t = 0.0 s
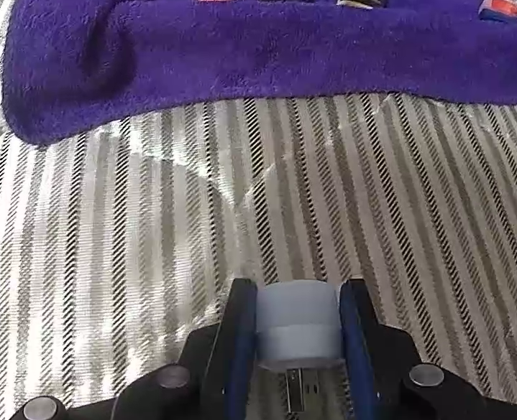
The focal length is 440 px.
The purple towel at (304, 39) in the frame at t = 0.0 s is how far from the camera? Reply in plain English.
It's about 148 mm away.
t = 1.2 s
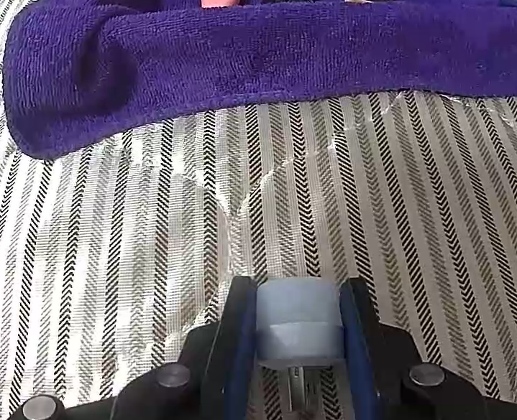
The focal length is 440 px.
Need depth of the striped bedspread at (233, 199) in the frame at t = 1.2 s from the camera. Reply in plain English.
The striped bedspread at (233, 199) in the frame at t = 1.2 s sits about 147 mm away.
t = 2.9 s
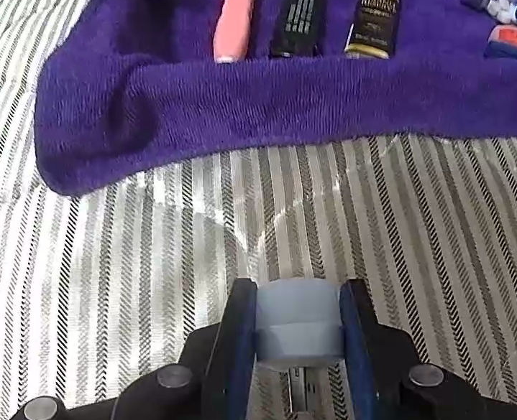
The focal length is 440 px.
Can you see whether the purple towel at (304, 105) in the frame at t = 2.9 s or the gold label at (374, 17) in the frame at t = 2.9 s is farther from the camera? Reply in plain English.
The gold label, by depth.
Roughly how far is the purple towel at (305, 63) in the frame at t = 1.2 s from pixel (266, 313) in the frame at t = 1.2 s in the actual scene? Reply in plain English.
Around 91 mm, point to point.
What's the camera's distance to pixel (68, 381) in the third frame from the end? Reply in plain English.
Around 114 mm.
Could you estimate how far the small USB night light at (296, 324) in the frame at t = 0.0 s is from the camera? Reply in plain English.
It's roughly 105 mm from the lens.
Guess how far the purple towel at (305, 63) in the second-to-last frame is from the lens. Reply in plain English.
I'd say 151 mm.
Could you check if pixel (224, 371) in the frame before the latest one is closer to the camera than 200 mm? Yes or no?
yes
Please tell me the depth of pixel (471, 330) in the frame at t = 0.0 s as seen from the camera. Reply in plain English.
The camera is 132 mm from pixel (471, 330) in the frame at t = 0.0 s.
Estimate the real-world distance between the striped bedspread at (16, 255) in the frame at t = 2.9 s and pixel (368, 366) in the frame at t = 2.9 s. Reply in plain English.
Roughly 143 mm.
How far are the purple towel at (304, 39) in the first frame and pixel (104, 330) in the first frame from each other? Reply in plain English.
Approximately 117 mm.
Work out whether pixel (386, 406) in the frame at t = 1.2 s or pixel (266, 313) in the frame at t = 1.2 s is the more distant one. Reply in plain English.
I think pixel (266, 313) in the frame at t = 1.2 s.
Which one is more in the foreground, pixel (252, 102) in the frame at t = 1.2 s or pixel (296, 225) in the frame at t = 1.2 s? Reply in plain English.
Pixel (296, 225) in the frame at t = 1.2 s.
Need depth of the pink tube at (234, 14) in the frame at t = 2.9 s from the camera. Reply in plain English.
205 mm, roughly.
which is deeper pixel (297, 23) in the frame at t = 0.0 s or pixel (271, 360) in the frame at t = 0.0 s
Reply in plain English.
The more distant is pixel (297, 23) in the frame at t = 0.0 s.
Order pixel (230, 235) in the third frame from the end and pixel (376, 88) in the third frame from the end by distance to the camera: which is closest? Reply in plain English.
I'd say pixel (230, 235) in the third frame from the end.
